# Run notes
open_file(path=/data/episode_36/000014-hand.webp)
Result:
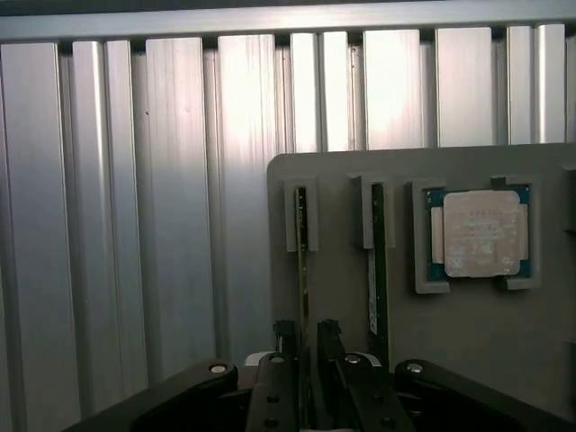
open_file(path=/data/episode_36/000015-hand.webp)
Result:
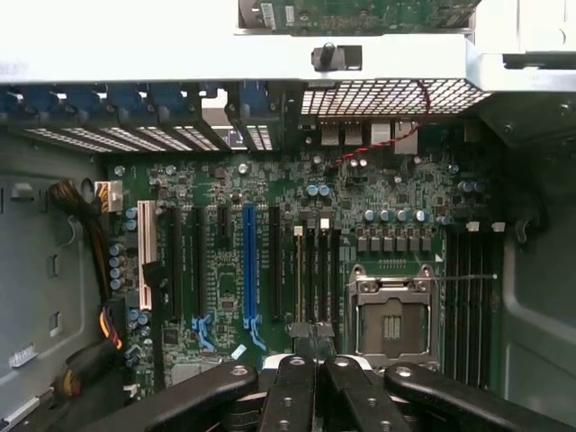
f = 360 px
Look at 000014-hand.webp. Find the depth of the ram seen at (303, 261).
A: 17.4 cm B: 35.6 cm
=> A
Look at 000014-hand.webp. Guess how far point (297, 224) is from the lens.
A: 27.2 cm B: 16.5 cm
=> B
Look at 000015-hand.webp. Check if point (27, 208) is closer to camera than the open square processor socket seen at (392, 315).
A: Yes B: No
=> A
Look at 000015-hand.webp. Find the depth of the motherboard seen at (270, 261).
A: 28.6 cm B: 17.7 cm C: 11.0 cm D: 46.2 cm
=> A
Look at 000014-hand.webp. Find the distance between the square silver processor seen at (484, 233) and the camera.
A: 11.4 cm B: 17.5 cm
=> B
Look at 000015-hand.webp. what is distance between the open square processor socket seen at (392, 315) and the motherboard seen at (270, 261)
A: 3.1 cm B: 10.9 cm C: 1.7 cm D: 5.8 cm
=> B
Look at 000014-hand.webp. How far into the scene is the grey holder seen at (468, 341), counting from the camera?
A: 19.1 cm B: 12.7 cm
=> A
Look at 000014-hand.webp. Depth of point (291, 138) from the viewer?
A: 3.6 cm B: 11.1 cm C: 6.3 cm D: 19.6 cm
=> D
